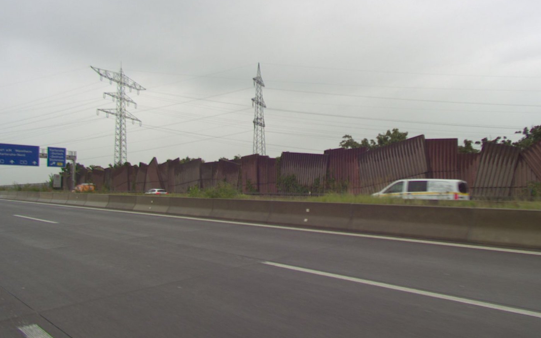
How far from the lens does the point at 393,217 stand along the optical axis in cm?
1047

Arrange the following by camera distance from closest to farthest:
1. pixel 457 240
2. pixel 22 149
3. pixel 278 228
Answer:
pixel 457 240
pixel 278 228
pixel 22 149

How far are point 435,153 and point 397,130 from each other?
30.6ft

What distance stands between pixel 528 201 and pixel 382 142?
31046 millimetres

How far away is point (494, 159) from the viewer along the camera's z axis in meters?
27.3

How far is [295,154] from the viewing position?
4195cm

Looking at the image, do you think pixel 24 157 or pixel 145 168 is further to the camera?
pixel 24 157

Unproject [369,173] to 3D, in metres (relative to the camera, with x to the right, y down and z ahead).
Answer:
(9.21, 0.35, 35.05)

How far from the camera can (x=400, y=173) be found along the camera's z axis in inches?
1289

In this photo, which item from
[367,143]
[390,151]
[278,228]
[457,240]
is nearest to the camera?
[457,240]

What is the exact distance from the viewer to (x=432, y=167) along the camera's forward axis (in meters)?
30.9

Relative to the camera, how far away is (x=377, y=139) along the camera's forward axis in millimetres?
40031

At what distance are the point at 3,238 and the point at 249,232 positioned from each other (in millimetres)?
7000

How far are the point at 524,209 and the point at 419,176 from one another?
2346 centimetres

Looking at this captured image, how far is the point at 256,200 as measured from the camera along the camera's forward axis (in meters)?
16.7

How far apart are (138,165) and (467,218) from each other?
64101 mm

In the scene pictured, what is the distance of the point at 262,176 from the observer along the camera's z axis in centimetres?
4584

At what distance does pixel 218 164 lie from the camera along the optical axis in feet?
172

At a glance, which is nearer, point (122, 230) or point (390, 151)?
point (122, 230)

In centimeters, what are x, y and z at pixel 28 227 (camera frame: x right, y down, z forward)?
(-872, 207, 1466)

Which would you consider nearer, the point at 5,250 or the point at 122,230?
the point at 5,250

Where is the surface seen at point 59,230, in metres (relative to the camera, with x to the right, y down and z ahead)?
(-6.97, 2.01, 13.34)

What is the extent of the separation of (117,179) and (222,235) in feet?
221
